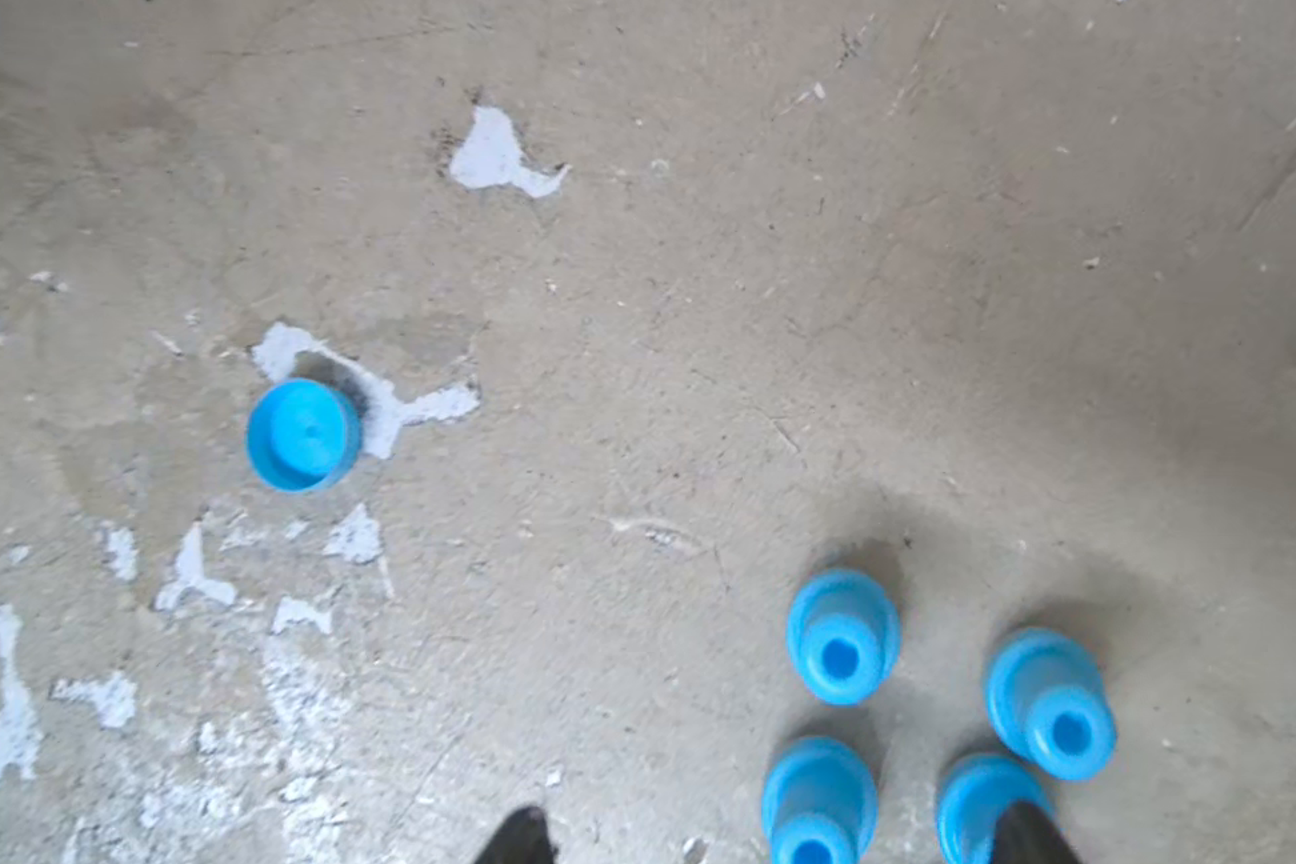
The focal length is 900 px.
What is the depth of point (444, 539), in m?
0.227
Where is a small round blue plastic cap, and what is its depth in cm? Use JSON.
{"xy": [306, 428], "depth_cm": 23.1}
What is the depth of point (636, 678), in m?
0.220
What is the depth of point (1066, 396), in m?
0.217
